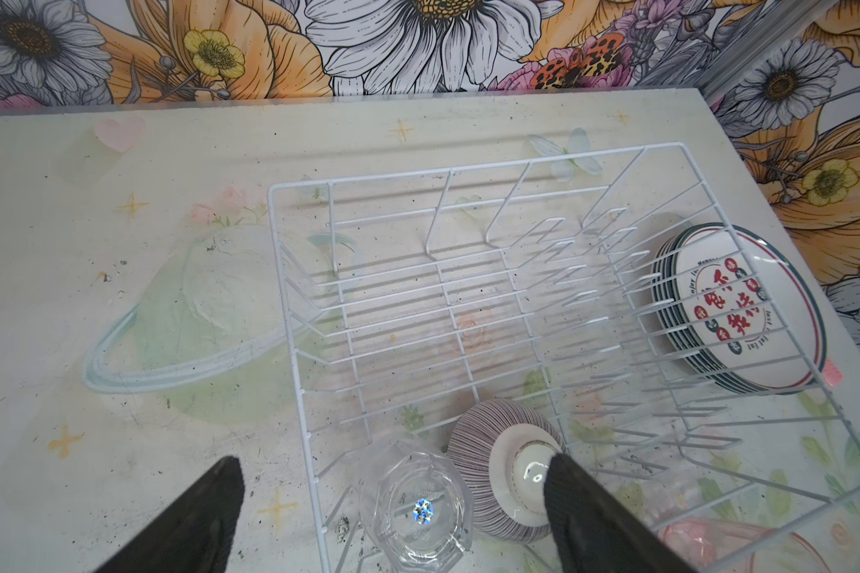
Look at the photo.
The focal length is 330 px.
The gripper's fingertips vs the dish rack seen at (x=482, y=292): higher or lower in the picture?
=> The gripper's fingertips are lower in the picture.
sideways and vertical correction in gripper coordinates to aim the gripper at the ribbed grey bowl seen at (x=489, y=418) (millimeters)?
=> You'd move 84 mm right and 140 mm down.
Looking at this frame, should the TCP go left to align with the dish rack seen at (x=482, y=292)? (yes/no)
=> No.
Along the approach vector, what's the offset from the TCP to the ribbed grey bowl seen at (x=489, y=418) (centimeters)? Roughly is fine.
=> That'd be 15 cm.
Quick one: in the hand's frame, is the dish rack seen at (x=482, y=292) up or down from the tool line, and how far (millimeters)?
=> It's 95 mm down in the gripper's frame.
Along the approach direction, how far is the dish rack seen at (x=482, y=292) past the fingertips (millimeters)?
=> Around 288 mm forward.
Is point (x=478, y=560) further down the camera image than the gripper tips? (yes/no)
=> Yes.
